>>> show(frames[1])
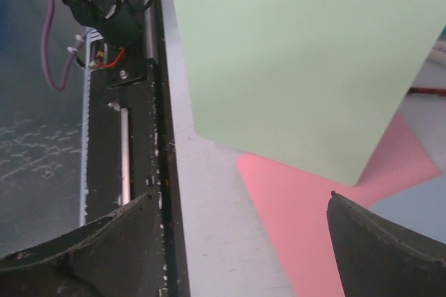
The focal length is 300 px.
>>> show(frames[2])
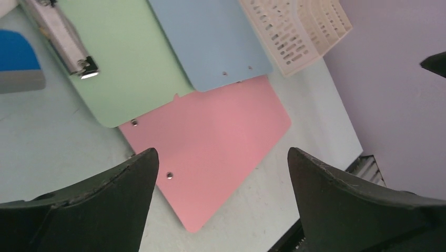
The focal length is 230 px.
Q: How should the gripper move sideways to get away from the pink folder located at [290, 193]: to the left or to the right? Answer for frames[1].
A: left
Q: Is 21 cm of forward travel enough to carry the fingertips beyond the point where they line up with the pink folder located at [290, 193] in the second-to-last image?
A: yes
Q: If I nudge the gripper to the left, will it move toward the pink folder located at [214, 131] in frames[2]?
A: yes
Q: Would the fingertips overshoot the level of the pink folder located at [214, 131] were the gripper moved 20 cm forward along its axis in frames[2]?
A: yes
